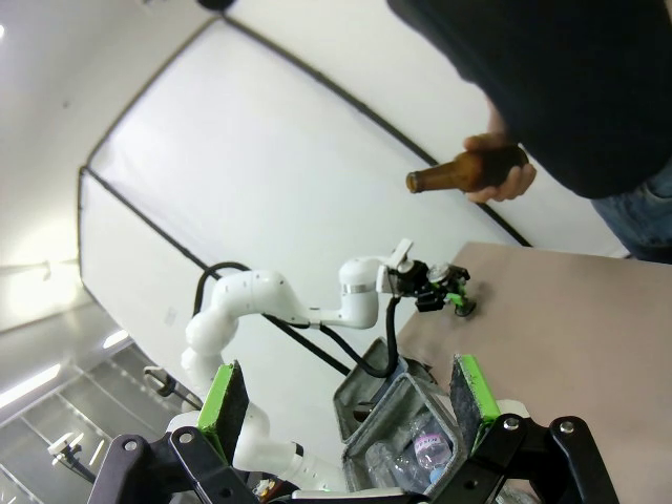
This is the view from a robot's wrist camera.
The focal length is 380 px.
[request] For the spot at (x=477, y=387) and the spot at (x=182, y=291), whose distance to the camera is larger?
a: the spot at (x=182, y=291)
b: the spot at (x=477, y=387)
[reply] a
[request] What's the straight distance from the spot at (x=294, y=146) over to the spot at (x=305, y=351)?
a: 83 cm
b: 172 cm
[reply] a
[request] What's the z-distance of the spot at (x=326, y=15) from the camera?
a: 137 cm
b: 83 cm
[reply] a
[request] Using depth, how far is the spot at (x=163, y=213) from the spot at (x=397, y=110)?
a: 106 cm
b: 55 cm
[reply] a
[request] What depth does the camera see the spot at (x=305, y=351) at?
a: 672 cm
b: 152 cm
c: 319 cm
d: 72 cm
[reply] b
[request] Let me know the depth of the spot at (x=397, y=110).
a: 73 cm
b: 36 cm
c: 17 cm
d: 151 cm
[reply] d
